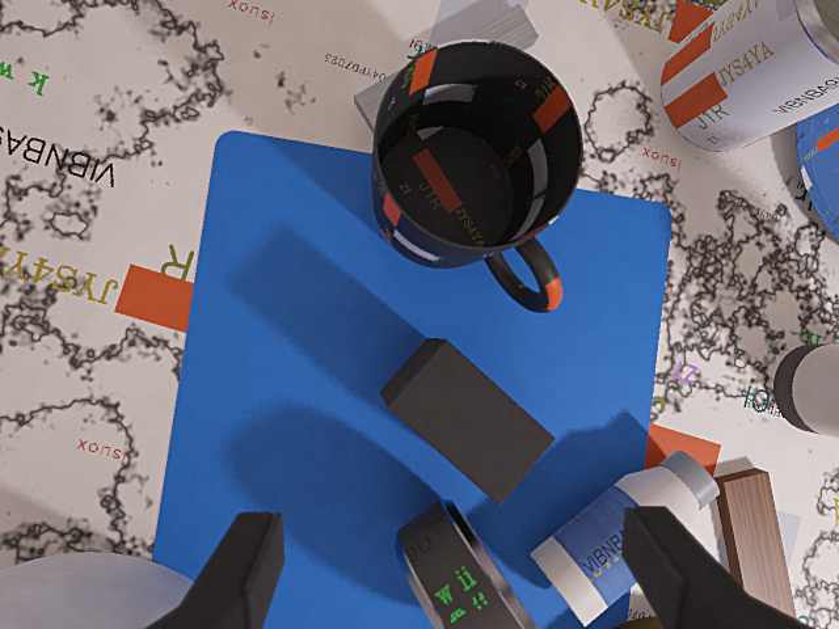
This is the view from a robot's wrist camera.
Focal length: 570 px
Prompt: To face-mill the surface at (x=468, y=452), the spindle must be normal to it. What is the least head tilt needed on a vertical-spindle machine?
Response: approximately 0°

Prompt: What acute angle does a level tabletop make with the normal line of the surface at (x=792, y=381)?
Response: approximately 1°

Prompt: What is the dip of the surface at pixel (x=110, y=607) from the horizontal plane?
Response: approximately 80°

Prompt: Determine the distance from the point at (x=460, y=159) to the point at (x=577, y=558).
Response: approximately 219 mm

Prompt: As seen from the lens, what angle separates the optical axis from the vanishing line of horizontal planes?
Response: approximately 83°

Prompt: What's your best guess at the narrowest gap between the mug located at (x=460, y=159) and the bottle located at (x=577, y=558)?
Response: approximately 108 mm

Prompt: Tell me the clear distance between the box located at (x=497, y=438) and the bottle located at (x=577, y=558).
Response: approximately 50 mm

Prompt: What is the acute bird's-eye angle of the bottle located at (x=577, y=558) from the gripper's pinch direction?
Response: approximately 36°

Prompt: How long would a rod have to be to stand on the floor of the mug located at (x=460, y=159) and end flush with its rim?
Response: approximately 88 mm

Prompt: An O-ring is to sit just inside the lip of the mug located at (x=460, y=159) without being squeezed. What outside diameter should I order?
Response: approximately 83 mm

